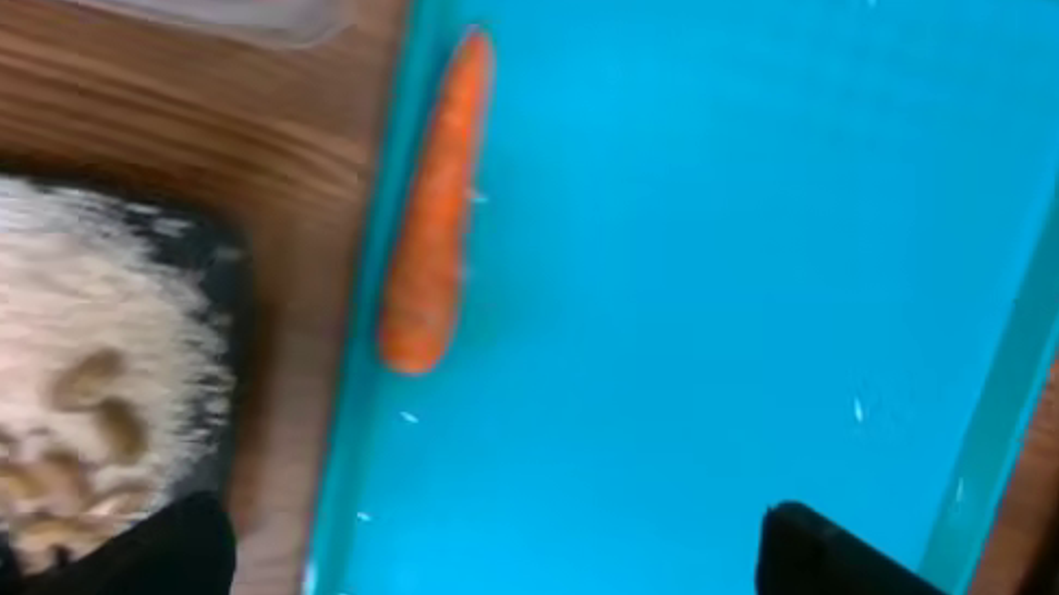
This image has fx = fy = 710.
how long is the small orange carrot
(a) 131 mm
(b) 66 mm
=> a
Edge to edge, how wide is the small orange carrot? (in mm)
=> 22 mm
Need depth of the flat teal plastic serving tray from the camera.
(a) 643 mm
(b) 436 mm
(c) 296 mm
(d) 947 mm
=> c
